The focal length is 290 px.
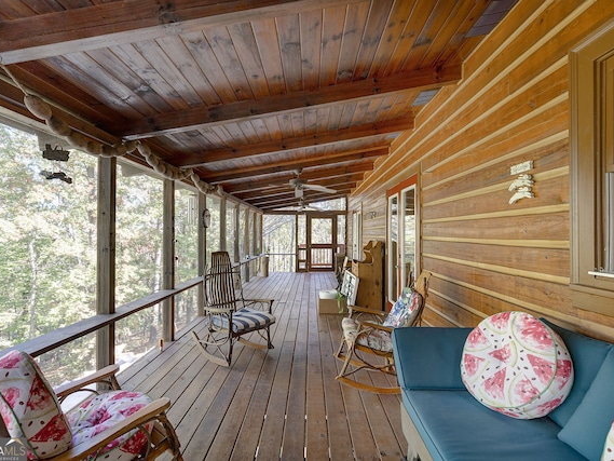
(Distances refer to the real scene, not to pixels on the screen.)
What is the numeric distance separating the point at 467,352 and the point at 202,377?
92.9 inches

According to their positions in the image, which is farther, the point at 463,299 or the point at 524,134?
the point at 463,299

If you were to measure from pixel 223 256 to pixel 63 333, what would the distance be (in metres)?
2.11

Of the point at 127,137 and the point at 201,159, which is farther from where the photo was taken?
the point at 201,159

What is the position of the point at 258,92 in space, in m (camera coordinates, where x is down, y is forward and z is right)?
(-1.19, 2.54, -0.42)

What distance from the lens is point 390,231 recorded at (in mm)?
4929

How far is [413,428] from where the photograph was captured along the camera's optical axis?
5.13ft

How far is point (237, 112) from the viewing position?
8.65ft

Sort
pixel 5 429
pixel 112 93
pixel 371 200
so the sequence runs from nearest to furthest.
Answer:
pixel 5 429 → pixel 112 93 → pixel 371 200

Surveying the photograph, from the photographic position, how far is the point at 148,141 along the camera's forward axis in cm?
324

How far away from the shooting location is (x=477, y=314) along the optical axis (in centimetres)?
233

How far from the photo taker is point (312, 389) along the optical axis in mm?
2595

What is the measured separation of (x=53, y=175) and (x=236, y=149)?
219 centimetres

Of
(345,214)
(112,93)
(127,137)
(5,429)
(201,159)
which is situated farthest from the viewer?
(345,214)

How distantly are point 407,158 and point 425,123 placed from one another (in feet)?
2.23

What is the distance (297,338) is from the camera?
3868mm

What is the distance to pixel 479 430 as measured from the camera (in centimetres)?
134

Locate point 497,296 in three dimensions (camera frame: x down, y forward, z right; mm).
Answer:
(459, 2073, 1329)

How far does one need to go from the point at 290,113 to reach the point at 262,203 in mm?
6501

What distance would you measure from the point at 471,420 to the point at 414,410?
0.84 ft

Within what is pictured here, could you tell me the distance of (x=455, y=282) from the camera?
2665mm

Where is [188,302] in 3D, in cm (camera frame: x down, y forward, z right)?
(217, 879, -356)
